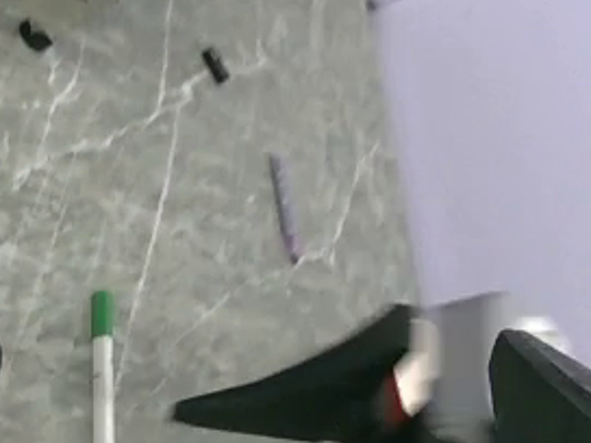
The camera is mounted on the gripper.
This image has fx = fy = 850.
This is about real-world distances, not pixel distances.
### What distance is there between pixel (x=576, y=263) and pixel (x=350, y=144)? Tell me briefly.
Looks like 26.8cm.

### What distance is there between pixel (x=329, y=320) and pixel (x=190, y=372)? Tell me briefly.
Looks like 20.3cm.

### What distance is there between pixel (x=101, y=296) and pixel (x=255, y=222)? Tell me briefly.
Looks like 20.3cm.

